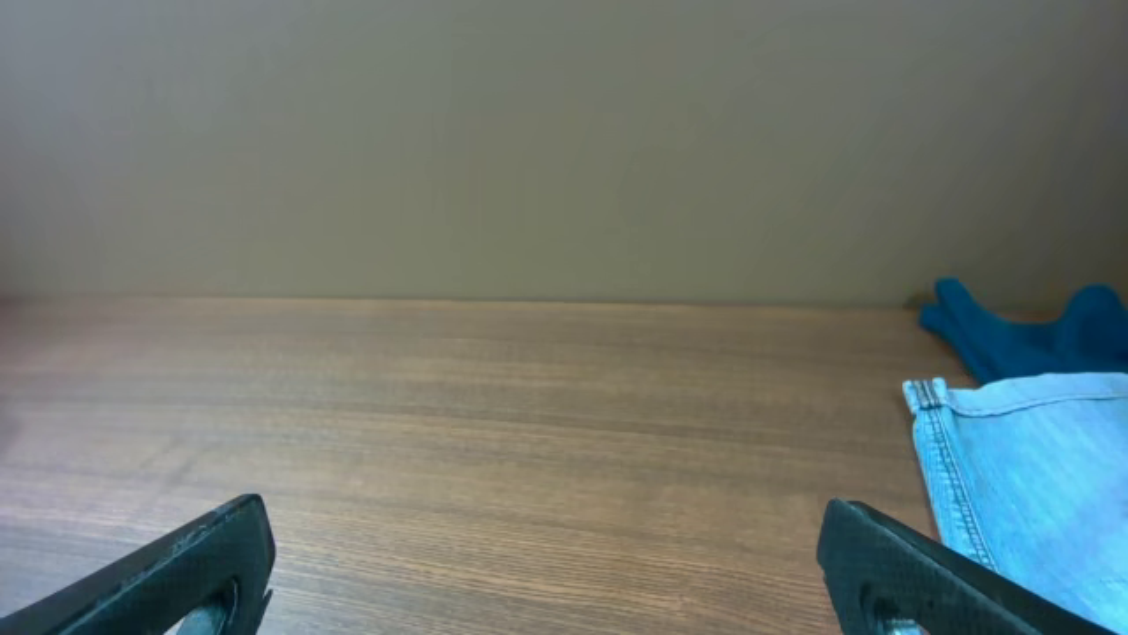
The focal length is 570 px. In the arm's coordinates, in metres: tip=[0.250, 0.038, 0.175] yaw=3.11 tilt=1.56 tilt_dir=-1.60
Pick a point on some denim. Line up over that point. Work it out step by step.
Denim: at (1019, 441)
Going straight down, the gripper lands: below the image
Error right in the image ~ 0.284 m
Error up in the image ~ 0.228 m
Image right, in the arm's axes = (cos(yaw), sin(yaw)) = (cos(3.11), sin(3.11)) = (-1.000, 0.032)
Image up, in the arm's axes = (-sin(yaw), cos(yaw)) = (-0.032, -1.000)
Move = error right * image right + error up * image up = 0.284 * (-1.000, 0.032) + 0.228 * (-0.032, -1.000) = (-0.291, -0.219) m
New position = tip + move = (0.250, 0.038) + (-0.291, -0.219) = (-0.041, -0.181) m
Distance to move = sqrt((-0.291)**2 + (-0.219)**2) = 0.364 m
Lined up to begin with (within 0.02 m)? 0.364 >= 0.02, so no
